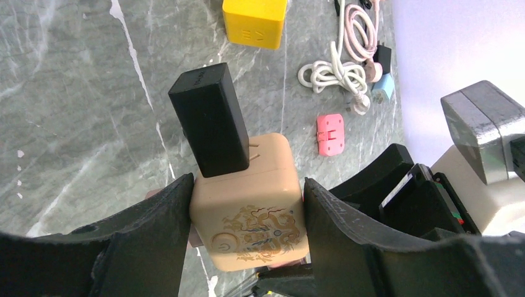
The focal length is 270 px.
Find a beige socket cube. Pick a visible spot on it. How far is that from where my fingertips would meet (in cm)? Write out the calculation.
Where the fingertips would meet: at (250, 181), depth ≈ 14.9 cm
Beige socket cube: at (246, 215), depth ≈ 13.1 cm
Forward = object depth - fingertip depth = 13.1 - 14.9 = -1.8 cm
Right of the fingertips ≈ -0.1 cm
Down from the fingertips ≈ 1.4 cm
Distance = √(forward² + right² + down²) = √((-1.8)² + (-0.1)² + 1.4²) = 2.3 cm
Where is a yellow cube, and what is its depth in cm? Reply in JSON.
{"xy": [254, 17], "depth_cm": 24.8}
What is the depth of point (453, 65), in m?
0.600
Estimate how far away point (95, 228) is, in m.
0.078
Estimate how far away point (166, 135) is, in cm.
25.9
